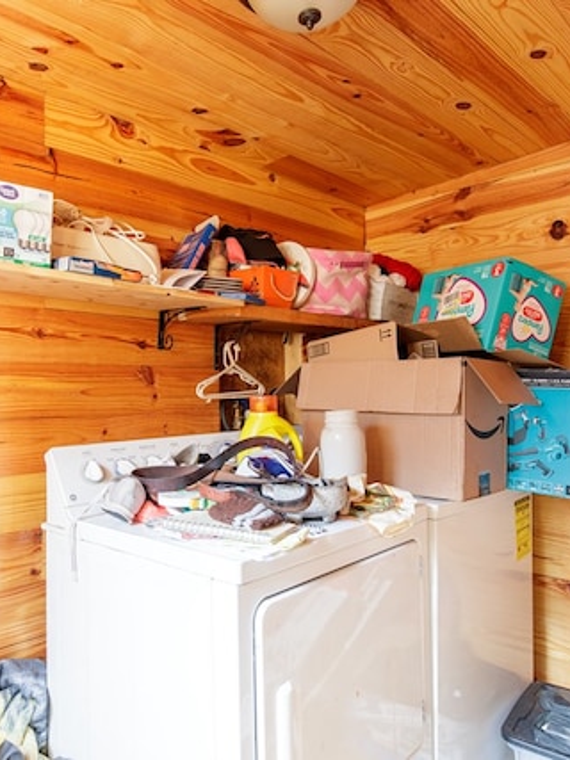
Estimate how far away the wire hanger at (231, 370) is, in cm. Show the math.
Endpoints: (195, 387), (266, 387)
Actual span: about 22.8 cm
Apparent span = 266 - 195 = 71 px
Focal length: about 580 px
Distance = focal length * actual span / apparent span = 580 * 22.8 / 71 = 186.3 cm
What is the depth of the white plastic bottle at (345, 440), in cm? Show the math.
Endpoints: (342, 409), (342, 478)
Actual span: about 16.3 cm
Apparent span = 478 - 409 = 69 px
Distance = focal length * actual span / apparent span = 580 * 16.3 / 69 = 137.0 cm
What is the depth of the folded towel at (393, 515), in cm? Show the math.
Endpoints: (387, 485), (387, 536)
Actual span: about 10.9 cm
Apparent span = 536 - 485 = 51 px
Distance = focal length * actual span / apparent span = 580 * 10.9 / 51 = 124.0 cm
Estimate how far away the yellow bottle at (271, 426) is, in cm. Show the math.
Endpoints: (239, 432), (303, 455)
Actual span: about 17.7 cm
Apparent span = sqrt((303 - 239)^2 + (455 - 432)^2) = 68 px
Distance = focal length * actual span / apparent span = 580 * 17.7 / 68 = 151.0 cm
